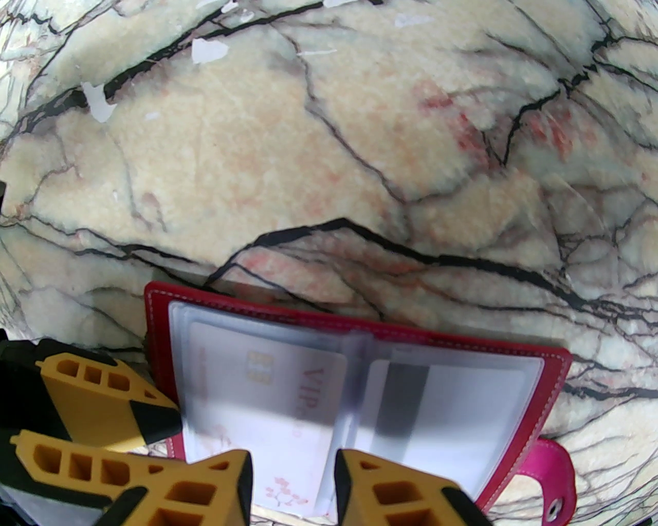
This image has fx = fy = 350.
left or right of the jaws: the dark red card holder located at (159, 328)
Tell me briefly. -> Left, judging by the image.
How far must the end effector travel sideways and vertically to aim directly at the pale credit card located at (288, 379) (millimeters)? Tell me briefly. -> Approximately 5 mm left and 3 mm up.
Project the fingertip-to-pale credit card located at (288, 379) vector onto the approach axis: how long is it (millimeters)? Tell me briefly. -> Something like 21 mm.
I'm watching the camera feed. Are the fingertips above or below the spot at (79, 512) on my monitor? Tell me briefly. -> The fingertips appear above the spot at (79, 512) in the frame.
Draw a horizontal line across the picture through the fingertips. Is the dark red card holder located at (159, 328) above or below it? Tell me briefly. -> In the picture, the dark red card holder located at (159, 328) is above the fingertips.
